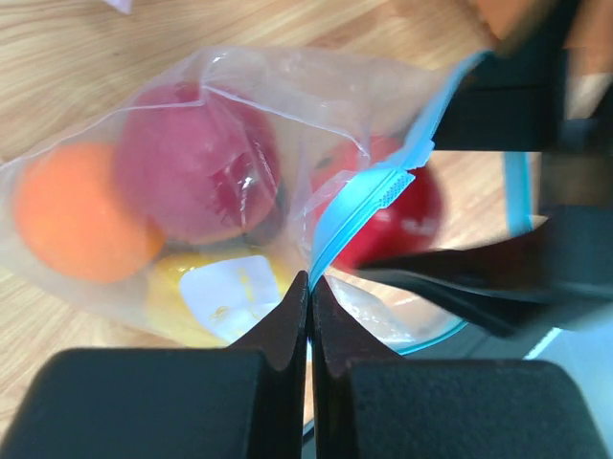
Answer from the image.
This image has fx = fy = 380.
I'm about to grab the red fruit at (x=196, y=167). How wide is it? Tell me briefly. The red fruit at (x=196, y=167): about 11 centimeters.
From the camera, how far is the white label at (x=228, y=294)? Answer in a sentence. It's roughly 25 centimeters from the lens.
